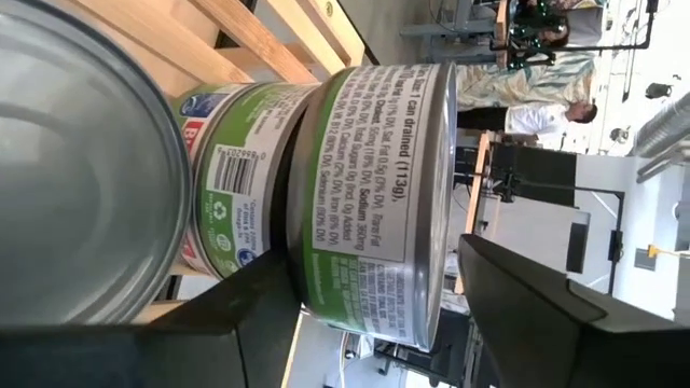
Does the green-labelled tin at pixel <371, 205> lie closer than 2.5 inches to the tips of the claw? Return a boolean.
True
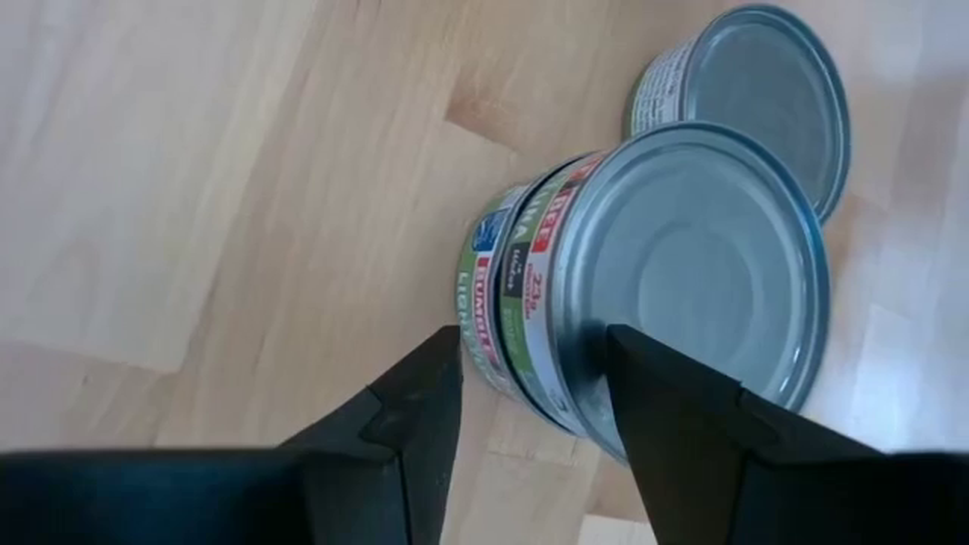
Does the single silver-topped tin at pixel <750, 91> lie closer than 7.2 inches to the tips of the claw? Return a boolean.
True
